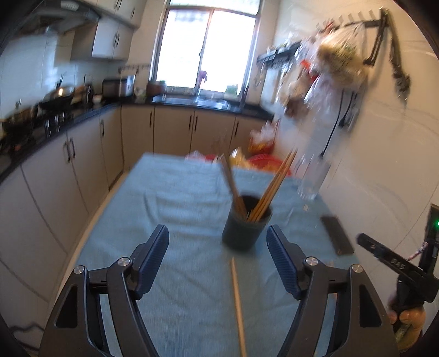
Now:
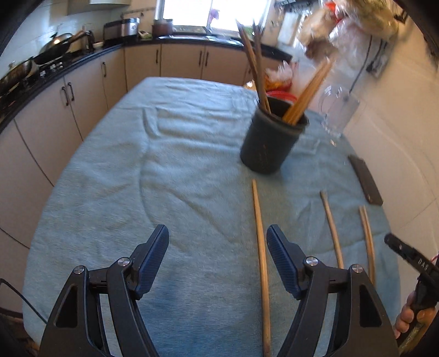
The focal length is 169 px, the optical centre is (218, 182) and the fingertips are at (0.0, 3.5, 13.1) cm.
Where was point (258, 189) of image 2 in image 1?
[236, 264]
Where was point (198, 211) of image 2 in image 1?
[192, 282]
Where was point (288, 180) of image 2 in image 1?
[260, 254]
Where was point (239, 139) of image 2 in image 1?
[222, 223]
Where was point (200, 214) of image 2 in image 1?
[195, 284]
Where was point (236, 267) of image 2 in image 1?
[220, 317]
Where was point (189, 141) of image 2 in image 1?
[183, 227]
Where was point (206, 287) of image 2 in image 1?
[200, 330]
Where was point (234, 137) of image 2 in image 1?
[218, 222]
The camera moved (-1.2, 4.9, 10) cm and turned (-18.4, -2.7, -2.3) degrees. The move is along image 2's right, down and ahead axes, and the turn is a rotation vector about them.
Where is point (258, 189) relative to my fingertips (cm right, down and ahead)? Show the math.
In image 1: (236, 264)
Lens distortion: small
Corrected for the turn = (236, 264) rotated by (18.4, 2.7, 2.3) degrees = (240, 205)
Parallax in x = 240 - 258 = -18 px
Pixels from centre = 240 - 218 = 22 px
Depth = (focal length * move right - pixels from centre * move ahead) / parallax = (169 * (-1.2) - 22 * 10) / (-18) = (-202.8 - 220) / (-18) = -422.8 / (-18) = 23.5 cm
Right of the camera ~ 5.7 cm
Down from the camera ~ 0.9 cm
Offset = (right, down, depth) - fingertips = (5.7, 0.9, 23.5) - (0.0, 3.5, 13.1) = (5.7, -2.6, 10.4) cm
Between the fingers? no
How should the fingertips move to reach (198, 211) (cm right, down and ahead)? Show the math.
In image 1: (192, 282)
Lens distortion: too large to triangulate
Depth ~ 20.3 cm
Right of the camera = (x - centre x) * depth / focal length = (198 - 218) * 20.3 / 169 = -2.4 cm
Down from the camera = (y - centre y) * depth / focal length = (211 - 182) * 20.3 / 169 = 3.5 cm
Offset = (right, down, depth) - fingertips = (-2.4, 3.5, 20.3) - (0.0, 3.5, 13.1) = (-2.4, 0.0, 7.2) cm
Between the fingers? no
